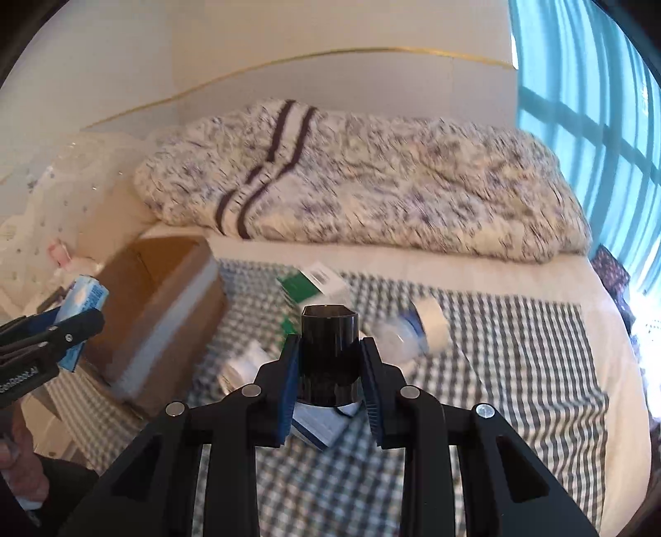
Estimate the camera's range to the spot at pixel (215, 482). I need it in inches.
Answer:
1.6 in.
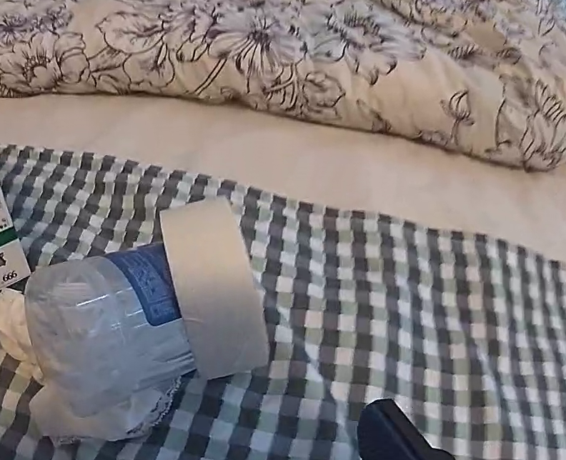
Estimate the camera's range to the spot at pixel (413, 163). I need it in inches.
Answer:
15.1 in.
